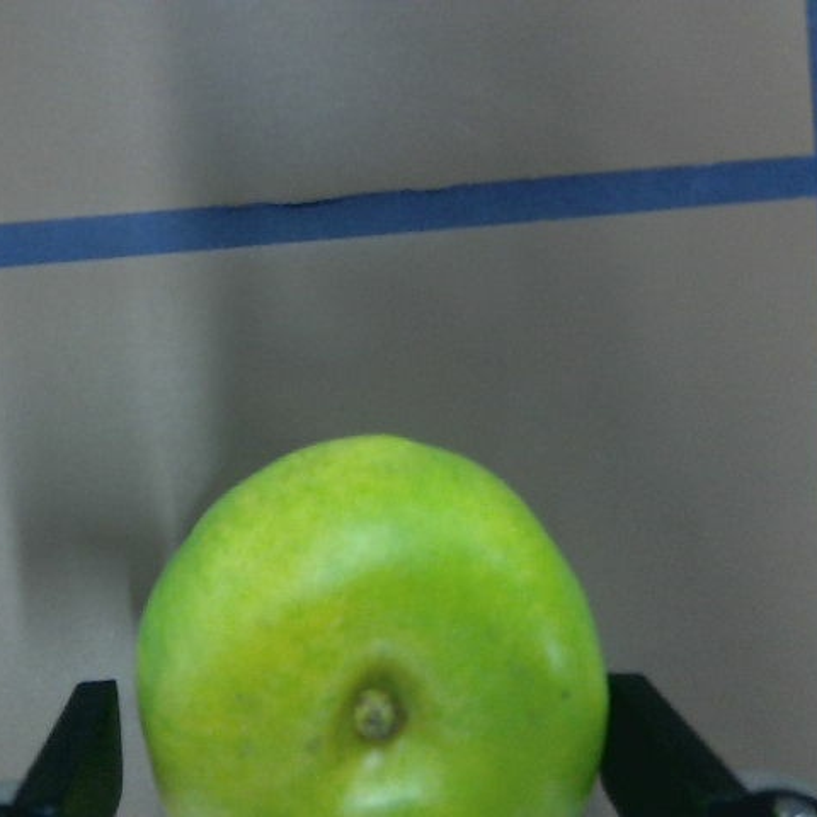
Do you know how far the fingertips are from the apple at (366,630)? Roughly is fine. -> 0.04 m.
